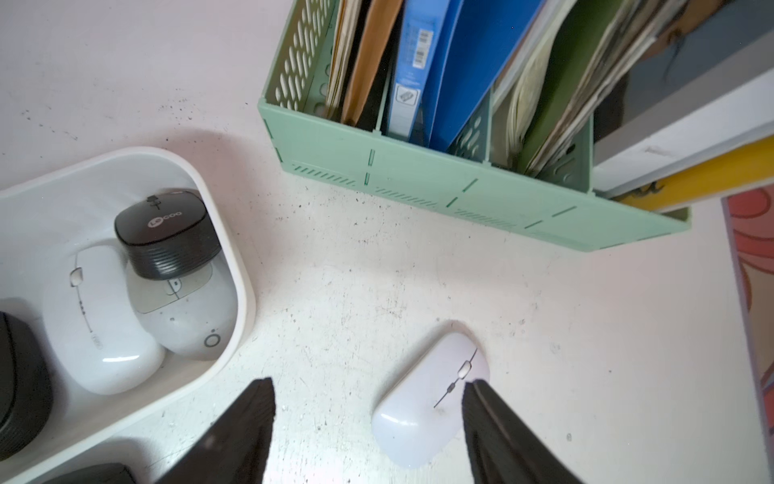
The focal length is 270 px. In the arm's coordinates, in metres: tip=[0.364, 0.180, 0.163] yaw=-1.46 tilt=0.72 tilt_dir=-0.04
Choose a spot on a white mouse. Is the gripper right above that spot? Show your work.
White mouse: at (417, 416)
Where the gripper would land: (353, 346)
Gap right in the image ≈ 0.052 m
Gap up in the image ≈ -0.048 m
Image right, in the arm's axes = (cos(yaw), sin(yaw)) = (cos(-1.46), sin(-1.46)) = (0.111, -0.994)
Image up, in the arm's axes = (-sin(yaw), cos(yaw)) = (0.994, 0.111)
Move = gap right · image right + gap up · image up = 0.052 · (0.111, -0.994) + (-0.048) · (0.994, 0.111) = (-0.042, -0.057) m
New position = tip + move = (0.364, 0.180) + (-0.042, -0.057) = (0.322, 0.123) m
Distance to move = √((-0.042)² + (-0.057)²) = 0.071 m
Lined up (within 0.02 m)? 0.071 ≥ 0.02, so no
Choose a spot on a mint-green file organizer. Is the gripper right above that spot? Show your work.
Mint-green file organizer: at (552, 209)
Where the gripper would land: (353, 346)
Gap right in the image ≈ 0.156 m
Gap up in the image ≈ 0.104 m
Image right, in the arm's axes = (cos(yaw), sin(yaw)) = (cos(-1.46), sin(-1.46)) = (0.111, -0.994)
Image up, in the arm's axes = (-sin(yaw), cos(yaw)) = (0.994, 0.111)
Move = gap right · image right + gap up · image up = 0.156 · (0.111, -0.994) + 0.104 · (0.994, 0.111) = (0.121, -0.144) m
New position = tip + move = (0.364, 0.180) + (0.121, -0.144) = (0.485, 0.036) m
Distance to move = √(0.121² + (-0.144)²) = 0.188 m
Lined up (within 0.02 m)? 0.188 ≥ 0.02, so no
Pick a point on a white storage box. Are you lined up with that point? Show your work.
White storage box: at (60, 210)
Where the gripper would land: (353, 346)
Gap right in the image ≈ -0.230 m
Gap up in the image ≈ 0.096 m
Image right, in the arm's axes = (cos(yaw), sin(yaw)) = (cos(-1.46), sin(-1.46)) = (0.111, -0.994)
Image up, in the arm's axes = (-sin(yaw), cos(yaw)) = (0.994, 0.111)
Move = gap right · image right + gap up · image up = -0.230 · (0.111, -0.994) + 0.096 · (0.994, 0.111) = (0.070, 0.239) m
New position = tip + move = (0.364, 0.180) + (0.070, 0.239) = (0.434, 0.419) m
Distance to move = √(0.070² + 0.239²) = 0.249 m
Lined up (within 0.02 m)? 0.249 ≥ 0.02, so no
